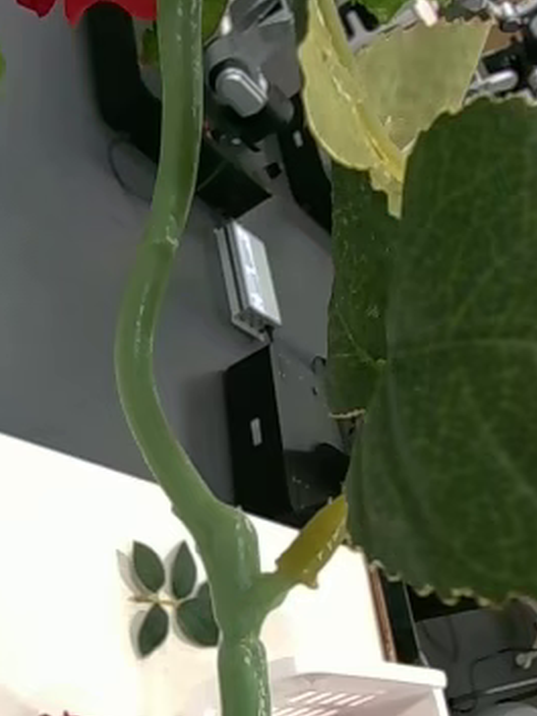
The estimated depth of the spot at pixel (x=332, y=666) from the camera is 58.4 centimeters.
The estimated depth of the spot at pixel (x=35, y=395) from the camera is 174.0 centimeters.
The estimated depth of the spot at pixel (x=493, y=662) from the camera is 325.6 centimeters.
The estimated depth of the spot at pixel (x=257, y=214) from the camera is 327.1 centimeters.
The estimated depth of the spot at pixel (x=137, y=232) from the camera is 242.7 centimeters.
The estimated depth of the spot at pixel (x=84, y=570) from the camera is 58.7 centimeters.
